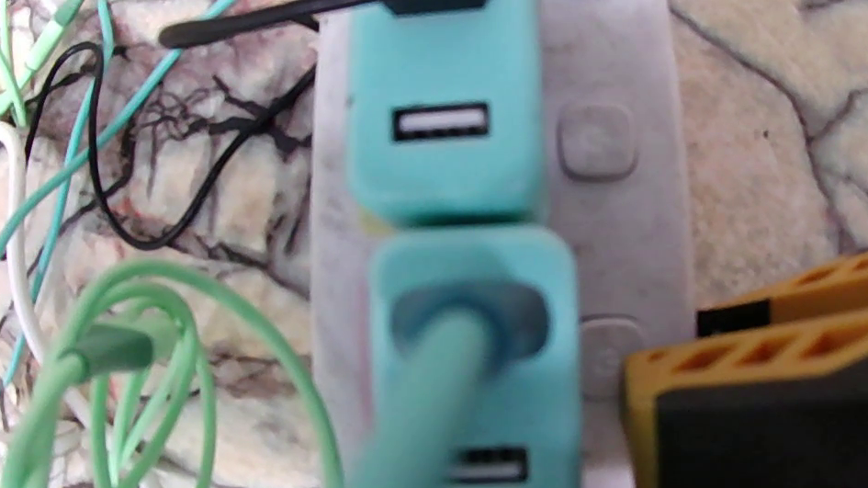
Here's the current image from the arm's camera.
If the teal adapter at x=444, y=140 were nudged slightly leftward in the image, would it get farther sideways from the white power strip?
yes

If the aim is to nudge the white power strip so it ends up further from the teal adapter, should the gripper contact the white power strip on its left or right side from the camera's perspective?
left

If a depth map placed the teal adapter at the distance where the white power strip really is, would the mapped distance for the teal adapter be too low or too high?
too high

